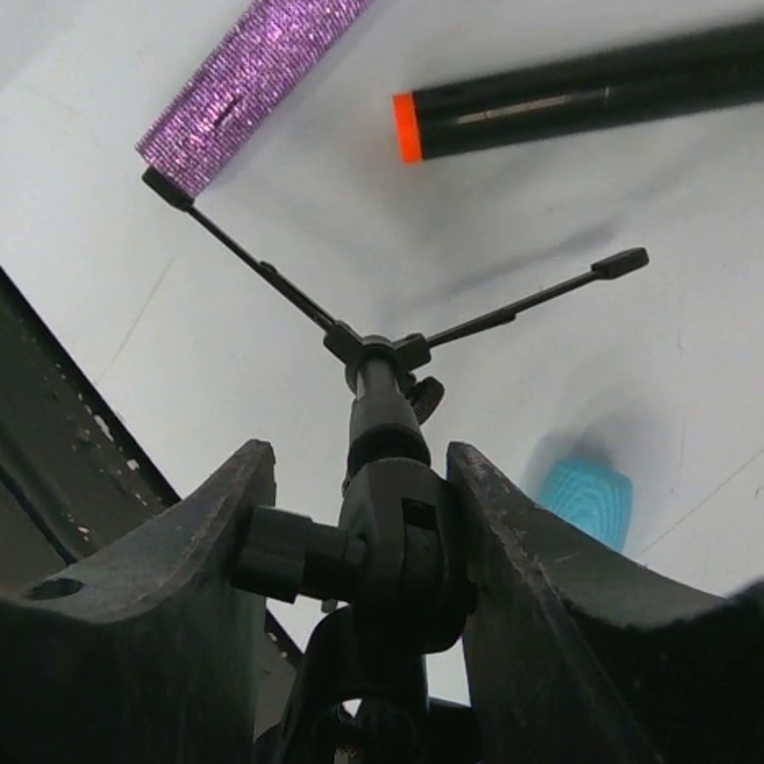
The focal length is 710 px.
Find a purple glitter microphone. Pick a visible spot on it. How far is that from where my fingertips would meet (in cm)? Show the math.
Where the fingertips would meet: pixel (362, 454), depth ≈ 14.9 cm
Purple glitter microphone: pixel (304, 10), depth ≈ 32.0 cm
Ahead = object depth − fingertip depth = 32.0 − 14.9 = 17.1 cm
Right of the fingertips ≈ -2.7 cm
Down from the fingertips ≈ -18.2 cm
Straight-line distance = √(ahead² + right² + down²) = √(17.1² + (-2.7)² + (-18.2)²) = 25.1 cm
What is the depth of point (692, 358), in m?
0.342
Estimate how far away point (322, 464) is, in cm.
35.6
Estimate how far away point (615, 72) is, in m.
0.310
